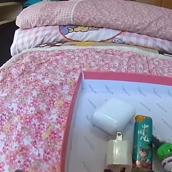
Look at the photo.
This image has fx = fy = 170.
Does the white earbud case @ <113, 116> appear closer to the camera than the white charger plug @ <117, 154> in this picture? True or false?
false
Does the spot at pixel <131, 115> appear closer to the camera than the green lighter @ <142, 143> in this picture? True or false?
false
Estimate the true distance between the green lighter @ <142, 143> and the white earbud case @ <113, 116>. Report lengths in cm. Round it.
approx. 5 cm
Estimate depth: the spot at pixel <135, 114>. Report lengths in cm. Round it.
approx. 21 cm
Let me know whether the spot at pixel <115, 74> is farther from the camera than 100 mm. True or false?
true
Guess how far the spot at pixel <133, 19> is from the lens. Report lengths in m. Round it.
approx. 0.67 m
